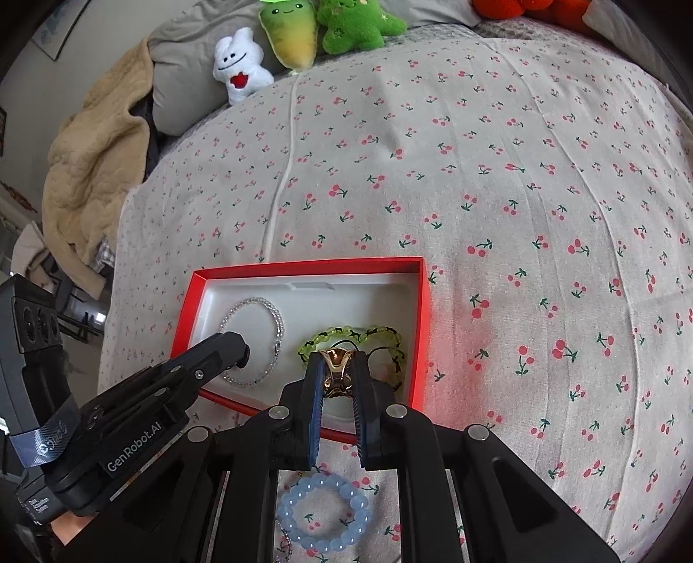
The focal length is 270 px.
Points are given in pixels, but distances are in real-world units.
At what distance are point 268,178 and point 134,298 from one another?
0.32 m

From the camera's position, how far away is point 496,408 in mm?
124

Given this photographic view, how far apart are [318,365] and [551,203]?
0.20 meters

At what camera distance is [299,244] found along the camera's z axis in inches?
9.17

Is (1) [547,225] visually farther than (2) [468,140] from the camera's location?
No

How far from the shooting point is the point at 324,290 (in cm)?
16.5

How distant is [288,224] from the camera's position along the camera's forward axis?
245mm

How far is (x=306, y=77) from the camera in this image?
11.92 inches

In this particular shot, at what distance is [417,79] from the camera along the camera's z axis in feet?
0.75

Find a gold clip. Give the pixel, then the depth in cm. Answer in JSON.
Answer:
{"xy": [336, 373], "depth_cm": 12.2}

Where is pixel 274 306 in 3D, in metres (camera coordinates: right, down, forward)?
(-0.044, 0.010, 0.178)

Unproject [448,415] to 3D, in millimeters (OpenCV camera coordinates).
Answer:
(66, 74, 138)

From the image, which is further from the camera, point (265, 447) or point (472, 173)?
point (472, 173)

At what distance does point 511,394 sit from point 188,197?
0.48 m

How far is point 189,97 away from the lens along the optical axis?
0.49 meters

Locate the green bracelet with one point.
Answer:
(351, 336)

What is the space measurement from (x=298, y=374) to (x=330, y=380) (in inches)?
1.51

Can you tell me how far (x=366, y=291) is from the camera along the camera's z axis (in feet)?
0.49

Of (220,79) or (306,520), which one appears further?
(220,79)
